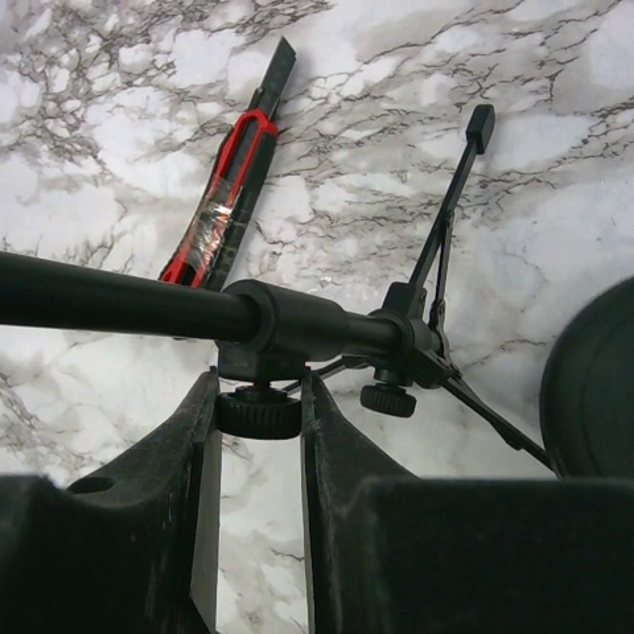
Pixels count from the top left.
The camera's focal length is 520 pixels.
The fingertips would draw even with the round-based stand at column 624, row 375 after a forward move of 1.8 cm.
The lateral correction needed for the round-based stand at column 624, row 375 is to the right.
